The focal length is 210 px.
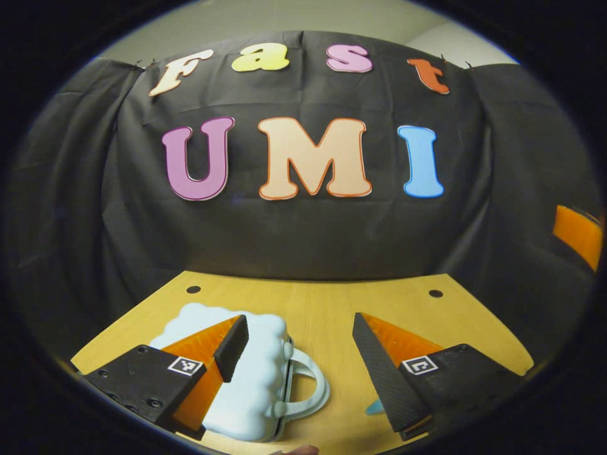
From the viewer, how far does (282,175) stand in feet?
1.975

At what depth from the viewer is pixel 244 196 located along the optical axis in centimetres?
62.0

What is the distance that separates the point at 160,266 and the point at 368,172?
92.7 cm

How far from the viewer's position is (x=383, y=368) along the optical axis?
74 mm

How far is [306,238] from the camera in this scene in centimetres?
66.8

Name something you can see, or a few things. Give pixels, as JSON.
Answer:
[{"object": "suitcase", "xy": [251, 373]}]

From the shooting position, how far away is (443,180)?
598mm

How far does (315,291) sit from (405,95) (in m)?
0.874

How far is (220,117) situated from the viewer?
53.3cm

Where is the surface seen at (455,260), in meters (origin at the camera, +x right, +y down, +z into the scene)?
(0.644, 0.153, 0.670)

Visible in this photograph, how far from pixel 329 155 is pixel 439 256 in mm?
625

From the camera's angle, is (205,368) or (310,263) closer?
(205,368)

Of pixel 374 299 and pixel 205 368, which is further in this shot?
pixel 374 299

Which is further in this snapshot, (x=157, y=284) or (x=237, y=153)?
(x=157, y=284)

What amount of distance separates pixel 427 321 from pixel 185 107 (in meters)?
1.111

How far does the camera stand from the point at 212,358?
0.078 meters

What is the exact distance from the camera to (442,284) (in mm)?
624

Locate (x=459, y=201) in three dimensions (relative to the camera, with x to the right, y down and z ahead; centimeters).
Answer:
(60.3, -11.7, 60.4)
